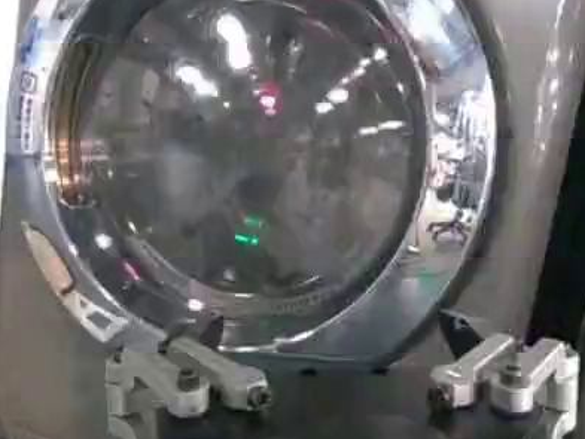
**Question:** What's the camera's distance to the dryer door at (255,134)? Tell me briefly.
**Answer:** The dryer door at (255,134) sits about 23.3 inches away.

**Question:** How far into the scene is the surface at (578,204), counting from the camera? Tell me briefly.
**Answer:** It's about 21.2 inches away.

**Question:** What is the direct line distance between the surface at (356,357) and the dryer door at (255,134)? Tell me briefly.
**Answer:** They're about 11.1 inches apart.

